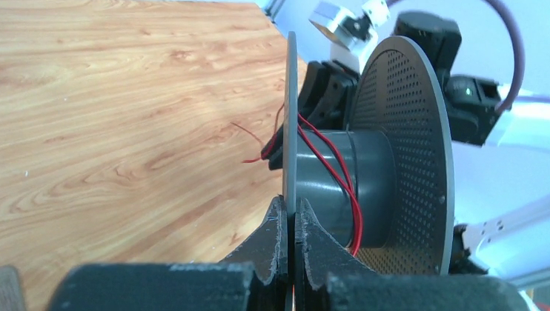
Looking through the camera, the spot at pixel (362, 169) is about 7.0 inches away.
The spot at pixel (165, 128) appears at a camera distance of 20.6 inches.
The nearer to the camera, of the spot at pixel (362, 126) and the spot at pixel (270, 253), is the spot at pixel (270, 253).
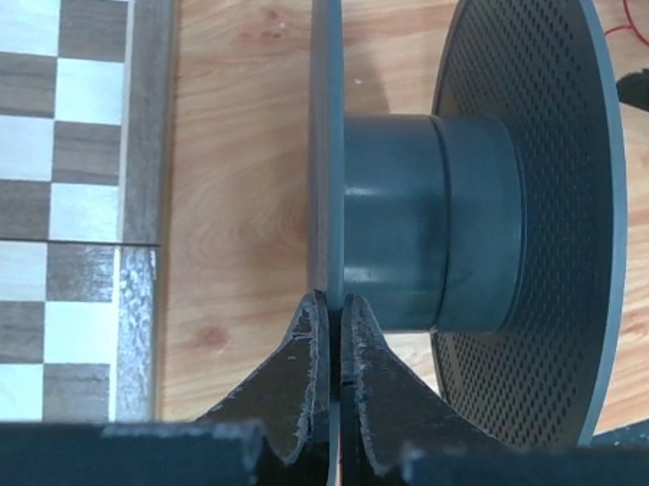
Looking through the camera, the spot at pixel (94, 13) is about 11.7 inches away.
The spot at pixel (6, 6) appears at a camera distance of 11.5 inches.
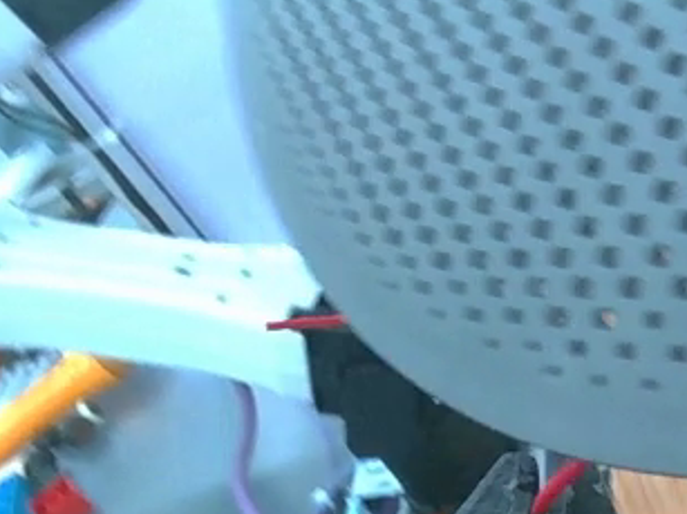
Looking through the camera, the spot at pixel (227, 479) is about 26.8 inches away.
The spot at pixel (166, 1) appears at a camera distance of 29.2 inches.
